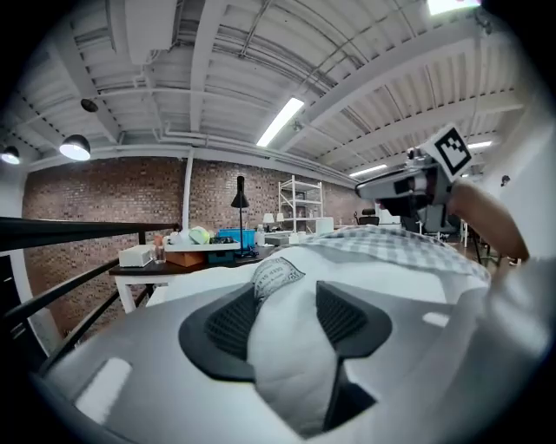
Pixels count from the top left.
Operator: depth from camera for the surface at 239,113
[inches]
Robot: 77.3 inches.
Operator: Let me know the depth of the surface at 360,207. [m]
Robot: 5.338 meters.
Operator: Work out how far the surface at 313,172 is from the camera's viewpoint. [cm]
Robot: 399.8 centimeters.
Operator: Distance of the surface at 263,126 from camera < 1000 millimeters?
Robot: No.
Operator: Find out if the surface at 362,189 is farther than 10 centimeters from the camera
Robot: Yes.
